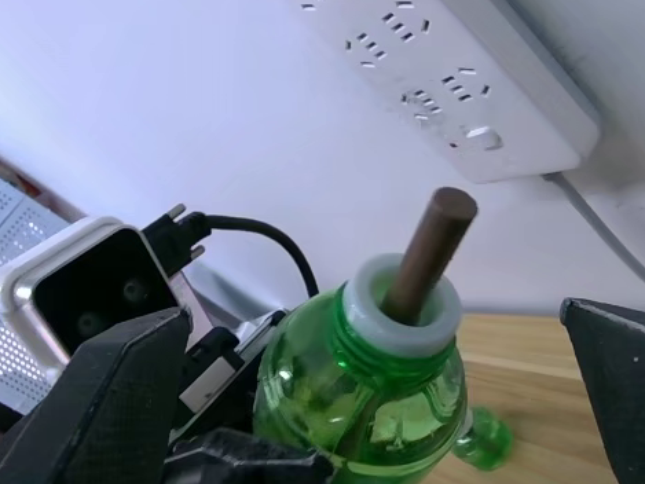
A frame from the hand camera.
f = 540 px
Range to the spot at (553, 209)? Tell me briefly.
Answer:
I'd estimate 35.7cm.
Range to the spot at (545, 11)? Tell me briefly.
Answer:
I'd estimate 24.2cm.
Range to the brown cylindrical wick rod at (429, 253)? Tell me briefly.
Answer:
I'd estimate 8.9cm.
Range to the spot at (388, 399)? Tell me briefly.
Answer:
I'd estimate 10.9cm.
